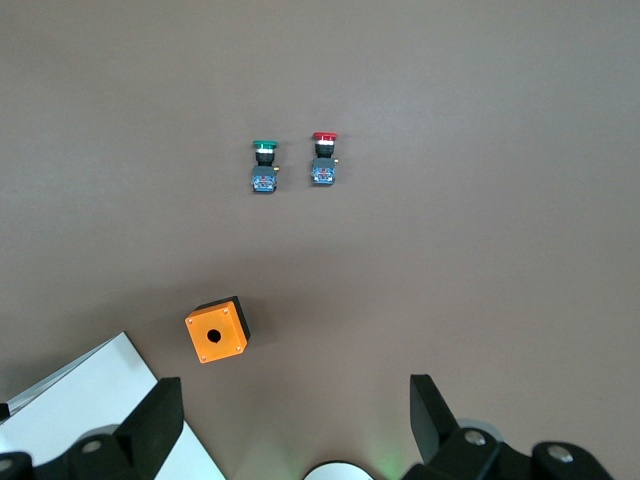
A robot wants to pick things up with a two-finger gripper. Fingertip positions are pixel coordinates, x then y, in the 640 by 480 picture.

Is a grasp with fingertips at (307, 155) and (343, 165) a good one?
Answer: Yes

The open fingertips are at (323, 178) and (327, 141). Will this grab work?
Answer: No

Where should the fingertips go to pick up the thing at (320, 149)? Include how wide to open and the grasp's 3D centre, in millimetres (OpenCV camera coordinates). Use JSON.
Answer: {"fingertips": [[308, 157], [342, 159]], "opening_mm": 53, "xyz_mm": [5, -130, 607]}

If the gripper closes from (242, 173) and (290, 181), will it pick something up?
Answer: Yes

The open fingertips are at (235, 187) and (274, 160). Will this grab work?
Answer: No

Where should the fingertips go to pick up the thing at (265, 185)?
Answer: [[249, 177], [283, 180]]

